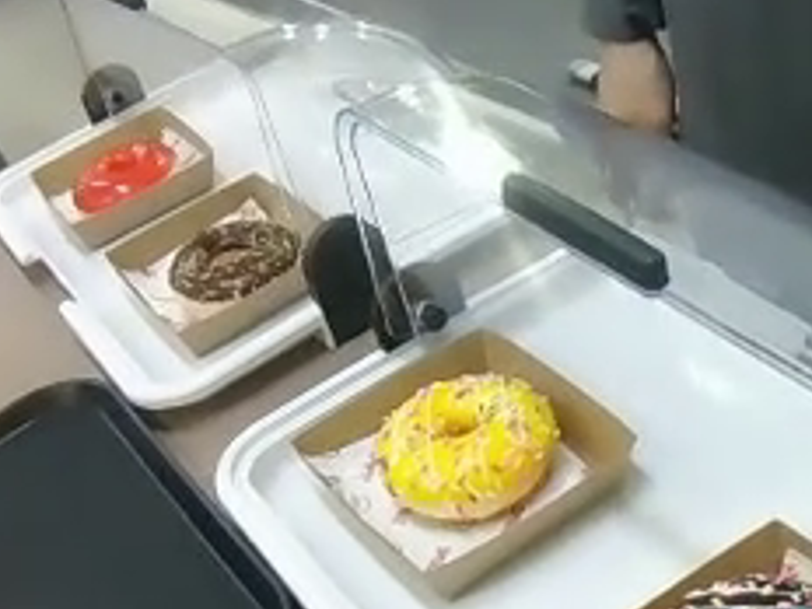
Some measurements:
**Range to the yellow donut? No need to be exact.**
~0.62 m.

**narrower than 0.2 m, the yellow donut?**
Yes.

